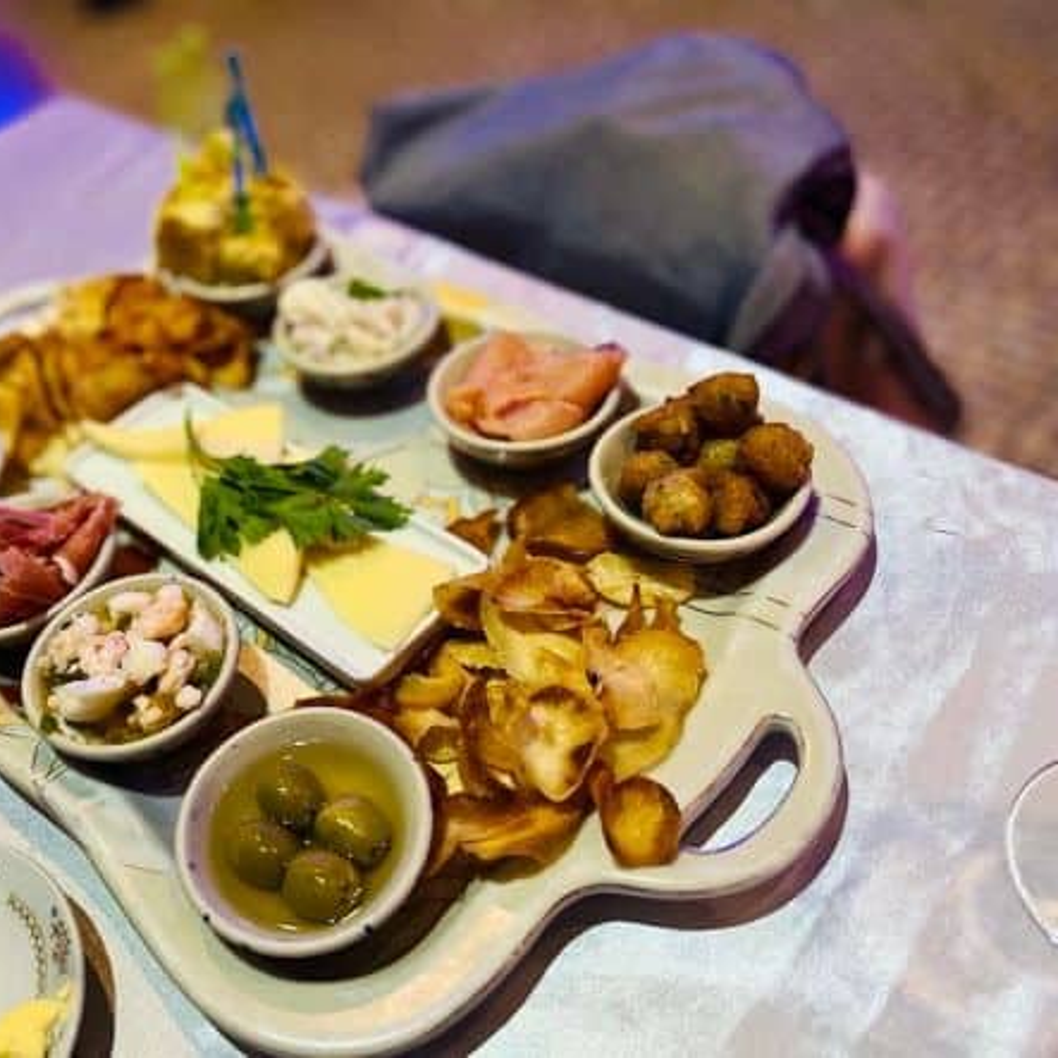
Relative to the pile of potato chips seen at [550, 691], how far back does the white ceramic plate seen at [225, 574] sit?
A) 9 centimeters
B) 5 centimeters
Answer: A
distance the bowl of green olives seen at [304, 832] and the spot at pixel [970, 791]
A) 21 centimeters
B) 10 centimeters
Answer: A
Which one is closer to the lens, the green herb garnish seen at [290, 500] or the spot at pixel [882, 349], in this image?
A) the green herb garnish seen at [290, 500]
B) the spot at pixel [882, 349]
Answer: A
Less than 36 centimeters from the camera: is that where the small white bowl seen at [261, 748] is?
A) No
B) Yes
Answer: A
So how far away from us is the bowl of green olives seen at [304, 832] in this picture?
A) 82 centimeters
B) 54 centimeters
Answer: B
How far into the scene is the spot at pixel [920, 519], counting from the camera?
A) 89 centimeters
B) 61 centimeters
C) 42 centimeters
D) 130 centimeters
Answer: B
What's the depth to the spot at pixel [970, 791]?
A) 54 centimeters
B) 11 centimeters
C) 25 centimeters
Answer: A
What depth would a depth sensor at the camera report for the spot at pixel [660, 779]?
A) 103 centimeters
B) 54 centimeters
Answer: B
